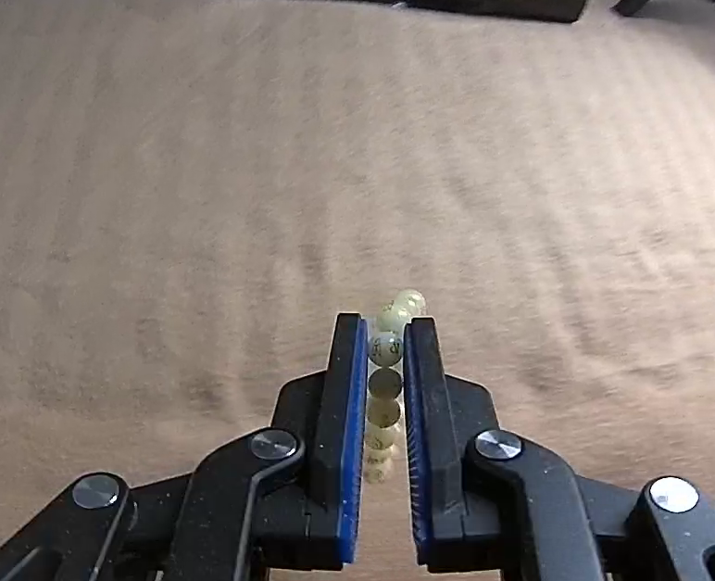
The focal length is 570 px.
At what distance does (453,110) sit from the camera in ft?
0.899

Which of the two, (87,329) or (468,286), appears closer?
(87,329)

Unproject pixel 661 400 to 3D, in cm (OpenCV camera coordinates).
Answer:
(12.8, 5.2, 21.7)

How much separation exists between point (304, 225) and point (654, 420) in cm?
16.9

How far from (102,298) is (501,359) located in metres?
0.158

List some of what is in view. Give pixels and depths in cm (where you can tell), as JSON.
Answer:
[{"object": "pale yellow bead bracelet", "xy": [385, 392]}, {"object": "tan blanket", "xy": [192, 207], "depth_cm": 23.2}]

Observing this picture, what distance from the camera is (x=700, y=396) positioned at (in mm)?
219

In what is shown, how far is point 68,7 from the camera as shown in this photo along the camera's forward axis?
27.3 cm

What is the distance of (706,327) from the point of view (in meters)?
0.235

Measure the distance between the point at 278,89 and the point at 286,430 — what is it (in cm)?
21.6

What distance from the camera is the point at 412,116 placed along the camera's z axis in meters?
0.268

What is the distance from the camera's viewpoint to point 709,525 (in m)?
0.062

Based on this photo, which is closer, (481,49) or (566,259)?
(566,259)

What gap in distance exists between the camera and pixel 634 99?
29.7 centimetres

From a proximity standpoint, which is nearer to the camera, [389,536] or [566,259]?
[389,536]

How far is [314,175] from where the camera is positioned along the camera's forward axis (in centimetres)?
24.7

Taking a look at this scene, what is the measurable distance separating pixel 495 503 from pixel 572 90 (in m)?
0.278

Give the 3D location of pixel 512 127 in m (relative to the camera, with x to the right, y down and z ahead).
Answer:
(0.079, -0.081, 0.274)
